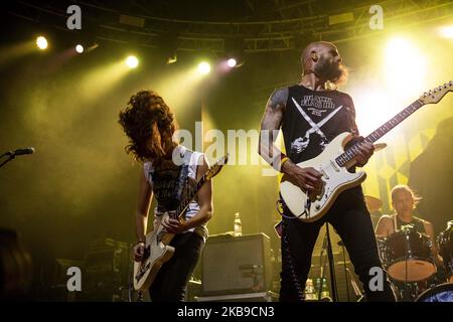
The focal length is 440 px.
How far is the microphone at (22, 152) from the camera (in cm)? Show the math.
Edge pixels: (10, 153), (35, 150)
True size parallel to the image plane ≈ 29.4 cm
Apparent size = √((35 − 10)² + (153 − 150)²) = 25 px
Distance = focal length × true size ÷ apparent size = 440 × 29.4 ÷ 25 = 517.4 cm
